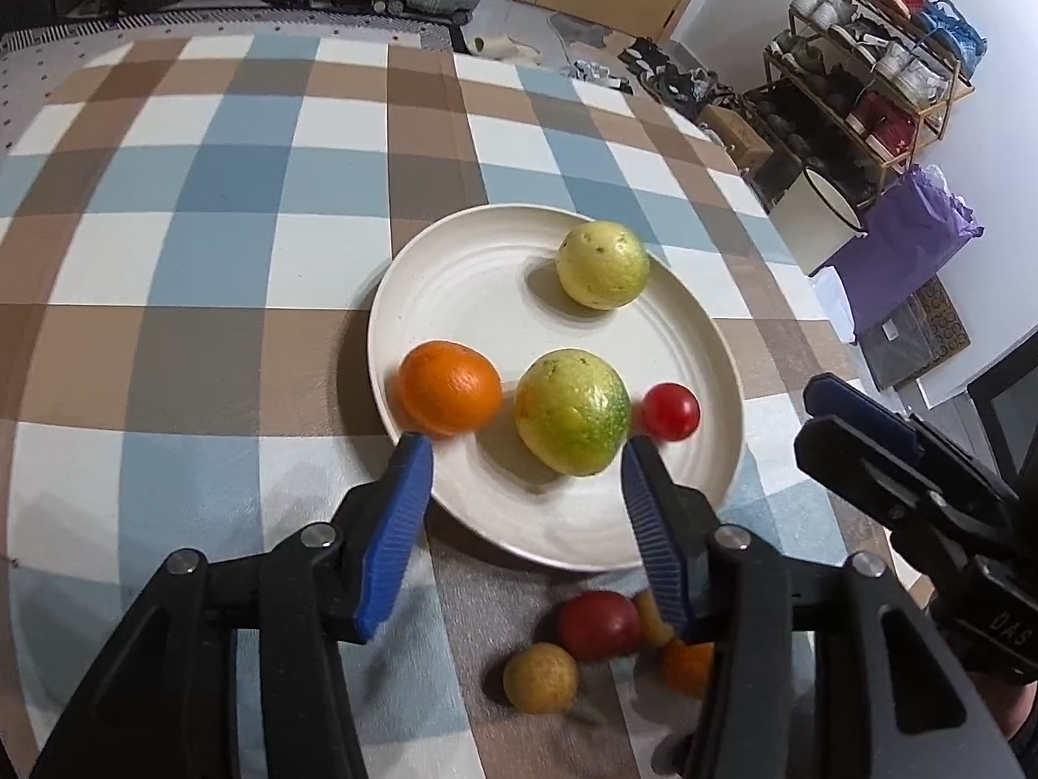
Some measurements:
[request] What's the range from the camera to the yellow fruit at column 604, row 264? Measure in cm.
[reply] around 23.9 centimetres
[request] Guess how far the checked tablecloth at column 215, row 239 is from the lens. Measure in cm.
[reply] around 21.1 centimetres
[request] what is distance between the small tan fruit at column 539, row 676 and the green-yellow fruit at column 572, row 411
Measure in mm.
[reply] around 102 millimetres
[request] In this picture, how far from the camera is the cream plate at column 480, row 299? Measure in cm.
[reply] around 24.7 centimetres
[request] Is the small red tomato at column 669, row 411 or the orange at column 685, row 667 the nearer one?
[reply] the orange
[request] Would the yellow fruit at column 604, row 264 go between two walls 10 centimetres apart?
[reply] yes
